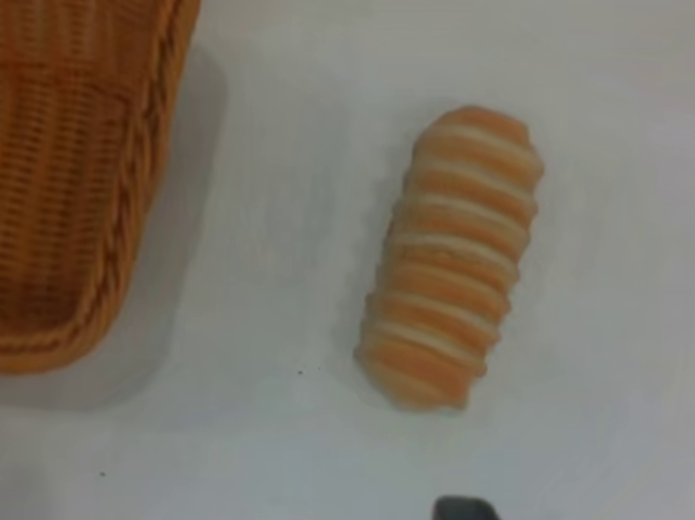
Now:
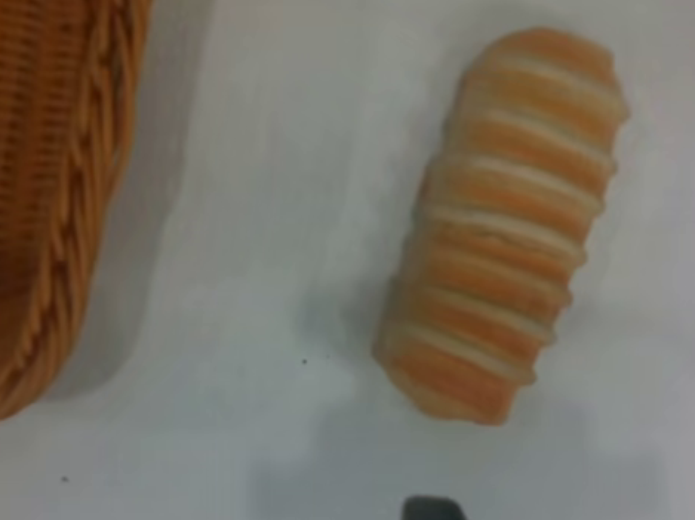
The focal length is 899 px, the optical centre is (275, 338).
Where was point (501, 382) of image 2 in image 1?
[458, 366]
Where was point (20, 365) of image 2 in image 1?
[80, 322]
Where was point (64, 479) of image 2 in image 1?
[99, 471]
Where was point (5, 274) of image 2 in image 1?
[57, 304]
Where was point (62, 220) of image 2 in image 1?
[113, 222]
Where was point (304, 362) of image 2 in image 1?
[299, 371]
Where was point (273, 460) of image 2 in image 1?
[275, 452]
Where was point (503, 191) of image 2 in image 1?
[448, 219]
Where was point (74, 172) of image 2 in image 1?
[122, 191]
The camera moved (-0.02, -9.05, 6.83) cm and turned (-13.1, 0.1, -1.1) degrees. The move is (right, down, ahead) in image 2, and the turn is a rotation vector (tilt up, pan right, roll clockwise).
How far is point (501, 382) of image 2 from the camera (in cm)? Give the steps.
Match in image 1: (458, 366)
Lens distortion: small
Without the rotation = (458, 366) rotated by (13.1, -0.1, 1.1) degrees = (461, 162)
Disparity in y = 162 - 382 = -220 px
Pixels from centre = 162 - 338 = -176 px
Depth = (focal length · move down - pixels from centre · move ahead) / disparity = (899 · (-9.05) - (-176) · 6.83) / (-220) = (-8135.95 - (-1202.08)) / (-220) = -6933.87 / (-220) = 31.5 cm
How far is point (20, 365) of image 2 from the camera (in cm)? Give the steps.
Match in image 1: (80, 322)
Lens distortion: small
Without the rotation = (80, 322) rotated by (13.1, -0.1, 1.1) degrees = (75, 108)
Disparity in y = 108 - 365 = -257 px
Pixels from centre = 108 - 338 = -230 px
Depth = (focal length · move down - pixels from centre · move ahead) / disparity = (899 · (-9.05) - (-230) · 6.83) / (-257) = (-8135.95 - (-1570.9)) / (-257) = -6565.05 / (-257) = 25.5 cm
